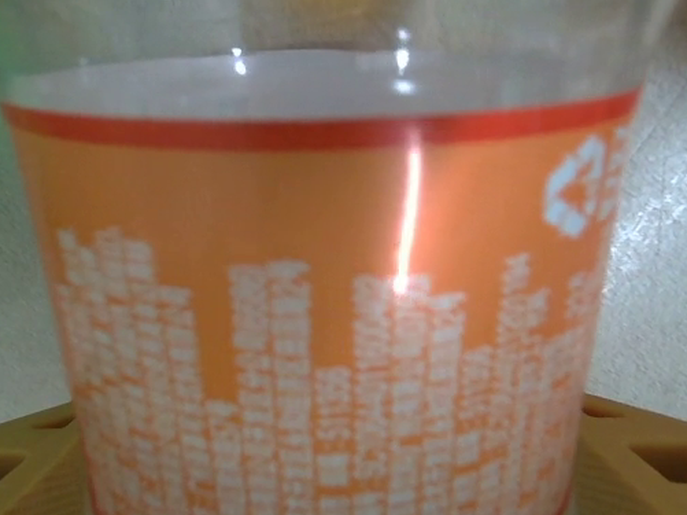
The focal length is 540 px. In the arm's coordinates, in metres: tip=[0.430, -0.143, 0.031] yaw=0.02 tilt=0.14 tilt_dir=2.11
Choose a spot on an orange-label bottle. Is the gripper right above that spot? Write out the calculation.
Orange-label bottle: at (322, 344)
Where the gripper would land: (325, 369)
Gap right in the image ≈ 0.003 m
Gap up in the image ≈ 0.038 m
Image right, in the arm's axes = (cos(yaw), sin(yaw)) = (cos(0.02), sin(0.02)) = (1.000, 0.020)
Image up, in the arm's axes = (-sin(yaw), cos(yaw)) = (-0.020, 1.000)
Move = gap right * image right + gap up * image up = 0.003 * (1.000, 0.020) + 0.038 * (-0.020, 1.000) = (0.002, 0.038) m
Target = tip + move = (0.430, -0.143) + (0.002, 0.038) = (0.432, -0.105) m
Length of the move = sqrt(0.002^2 + 0.038^2) = 0.038 m
Lined up (within 0.02 m)? 0.038 >= 0.02, so no
